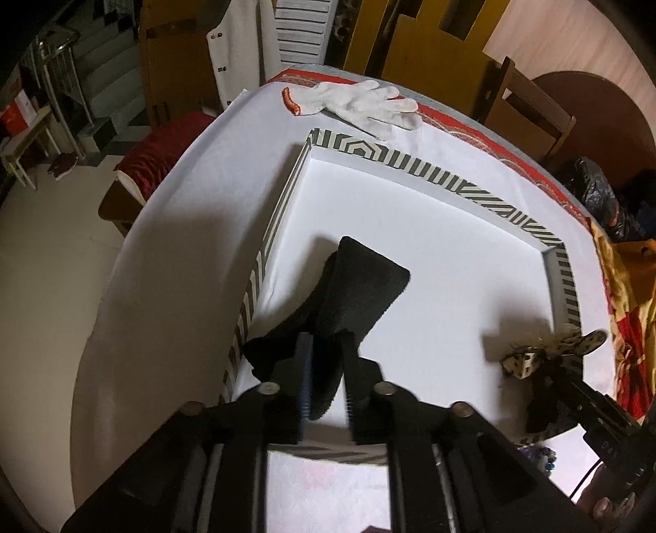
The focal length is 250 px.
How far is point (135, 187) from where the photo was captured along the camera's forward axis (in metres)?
0.528

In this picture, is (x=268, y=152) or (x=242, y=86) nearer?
(x=268, y=152)

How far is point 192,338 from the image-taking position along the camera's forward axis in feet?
0.468

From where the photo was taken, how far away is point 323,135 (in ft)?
0.633

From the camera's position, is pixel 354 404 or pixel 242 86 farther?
pixel 242 86

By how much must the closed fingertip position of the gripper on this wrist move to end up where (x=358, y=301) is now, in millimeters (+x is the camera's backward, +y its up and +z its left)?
(-9, 20, -17)

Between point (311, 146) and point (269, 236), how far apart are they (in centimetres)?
10.8

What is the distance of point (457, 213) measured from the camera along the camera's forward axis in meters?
0.228

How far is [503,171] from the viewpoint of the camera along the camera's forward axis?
308 mm

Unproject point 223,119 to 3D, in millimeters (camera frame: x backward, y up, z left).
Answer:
(-246, 192, 129)

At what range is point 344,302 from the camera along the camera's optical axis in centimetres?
13.6

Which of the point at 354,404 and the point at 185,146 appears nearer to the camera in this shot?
the point at 354,404

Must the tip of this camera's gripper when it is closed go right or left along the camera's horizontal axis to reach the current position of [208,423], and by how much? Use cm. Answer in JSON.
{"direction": "left", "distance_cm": 3.6}

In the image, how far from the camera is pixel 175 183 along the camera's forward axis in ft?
0.629

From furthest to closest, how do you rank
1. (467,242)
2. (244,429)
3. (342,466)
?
(467,242) > (342,466) > (244,429)

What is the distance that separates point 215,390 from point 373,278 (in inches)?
4.72

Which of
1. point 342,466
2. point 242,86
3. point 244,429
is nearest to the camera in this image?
point 244,429

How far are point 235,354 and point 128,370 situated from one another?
0.094 meters

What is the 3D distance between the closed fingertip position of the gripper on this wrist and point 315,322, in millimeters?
12

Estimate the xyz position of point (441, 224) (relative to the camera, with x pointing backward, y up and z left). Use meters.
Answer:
(-0.217, 0.047, -0.106)

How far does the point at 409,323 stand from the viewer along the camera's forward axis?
174mm

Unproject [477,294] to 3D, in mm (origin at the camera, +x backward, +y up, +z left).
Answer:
(-196, -17, -132)

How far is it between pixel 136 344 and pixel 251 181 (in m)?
0.159

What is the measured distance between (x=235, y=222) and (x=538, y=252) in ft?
1.159

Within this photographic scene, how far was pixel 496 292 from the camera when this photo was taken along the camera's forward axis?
0.202m

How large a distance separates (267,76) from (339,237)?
0.733 metres

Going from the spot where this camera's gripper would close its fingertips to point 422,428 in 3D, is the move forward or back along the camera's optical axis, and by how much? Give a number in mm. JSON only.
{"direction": "back", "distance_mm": 72}
